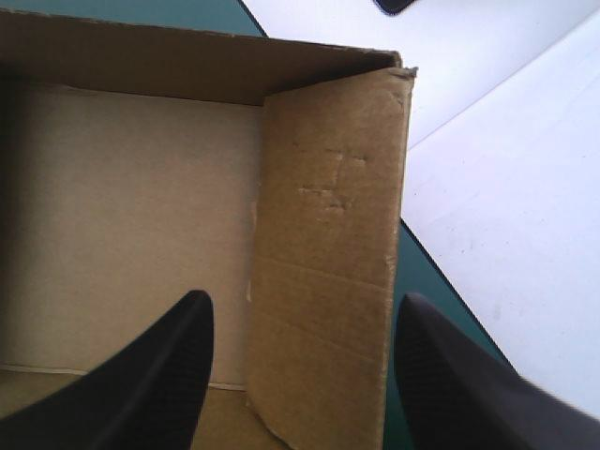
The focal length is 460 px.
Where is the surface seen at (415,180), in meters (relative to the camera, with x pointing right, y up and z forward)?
(0.078, 0.015, 0.309)

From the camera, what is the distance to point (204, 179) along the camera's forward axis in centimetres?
28.4

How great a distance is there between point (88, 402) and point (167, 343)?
0.021m

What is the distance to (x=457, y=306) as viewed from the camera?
0.300 meters

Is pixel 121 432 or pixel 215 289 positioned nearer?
pixel 121 432

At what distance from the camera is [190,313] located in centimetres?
10.3

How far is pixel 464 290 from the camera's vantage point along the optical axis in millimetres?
305

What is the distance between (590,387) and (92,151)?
34.9cm

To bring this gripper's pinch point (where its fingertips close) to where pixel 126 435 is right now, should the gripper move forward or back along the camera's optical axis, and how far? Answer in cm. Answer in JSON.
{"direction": "back", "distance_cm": 5.7}

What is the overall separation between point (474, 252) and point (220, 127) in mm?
183

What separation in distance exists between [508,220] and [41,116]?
0.996 feet

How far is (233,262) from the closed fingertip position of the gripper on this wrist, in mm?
165

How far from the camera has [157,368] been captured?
0.082 m

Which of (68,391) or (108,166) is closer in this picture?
(68,391)

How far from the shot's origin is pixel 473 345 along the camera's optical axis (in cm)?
9.2

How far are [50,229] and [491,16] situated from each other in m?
0.317

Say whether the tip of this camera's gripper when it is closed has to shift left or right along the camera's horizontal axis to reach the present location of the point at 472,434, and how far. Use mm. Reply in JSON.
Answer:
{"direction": "right", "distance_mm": 26}

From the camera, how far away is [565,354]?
0.302 meters

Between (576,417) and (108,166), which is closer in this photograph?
(576,417)

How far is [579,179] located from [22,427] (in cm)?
33.5

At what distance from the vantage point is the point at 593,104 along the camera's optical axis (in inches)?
12.23

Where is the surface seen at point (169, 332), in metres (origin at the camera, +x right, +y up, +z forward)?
(-0.026, -0.026, 0.094)

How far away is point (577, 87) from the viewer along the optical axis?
1.022ft

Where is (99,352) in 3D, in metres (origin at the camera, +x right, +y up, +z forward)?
(-0.119, -0.090, 0.281)

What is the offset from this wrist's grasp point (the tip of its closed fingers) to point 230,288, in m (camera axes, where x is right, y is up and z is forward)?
(-0.043, -0.020, 0.160)
